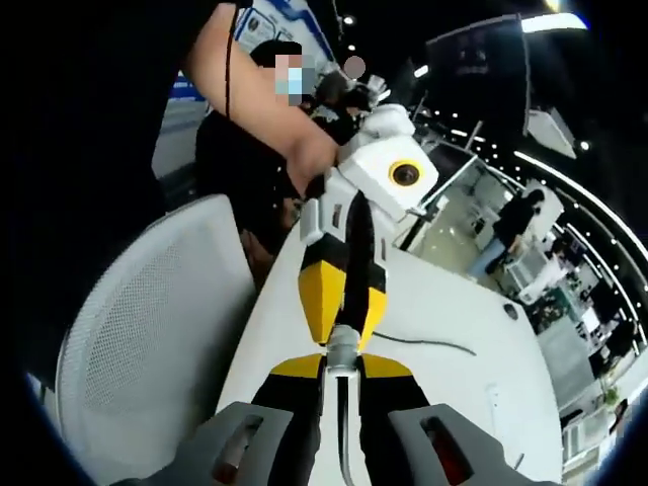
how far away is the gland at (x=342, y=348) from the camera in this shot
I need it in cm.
approx. 10.6 cm

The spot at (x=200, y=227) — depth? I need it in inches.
approx. 10.4 in

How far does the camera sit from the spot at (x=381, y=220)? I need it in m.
approx. 0.177 m

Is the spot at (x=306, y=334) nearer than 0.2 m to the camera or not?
no

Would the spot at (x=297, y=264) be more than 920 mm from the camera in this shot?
no

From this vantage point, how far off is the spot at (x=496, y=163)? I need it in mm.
approx. 3928 mm

